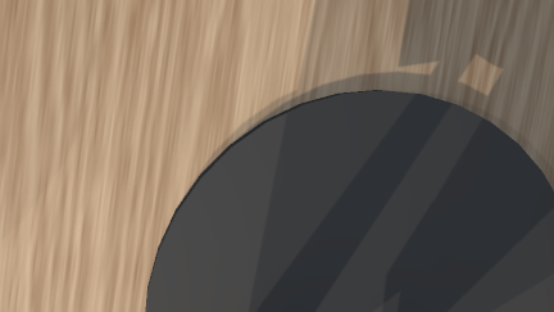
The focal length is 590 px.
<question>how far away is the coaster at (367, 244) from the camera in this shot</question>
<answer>Close to 12.8 cm.</answer>
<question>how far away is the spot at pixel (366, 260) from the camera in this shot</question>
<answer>Close to 12.9 cm.</answer>
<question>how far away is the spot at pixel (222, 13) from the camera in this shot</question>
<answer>Close to 12.0 cm.</answer>
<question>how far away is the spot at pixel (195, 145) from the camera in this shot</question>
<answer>Close to 12.2 cm.</answer>
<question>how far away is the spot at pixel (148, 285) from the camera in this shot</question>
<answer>Close to 12.3 cm.</answer>
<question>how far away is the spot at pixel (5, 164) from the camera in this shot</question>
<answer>Close to 11.5 cm.</answer>
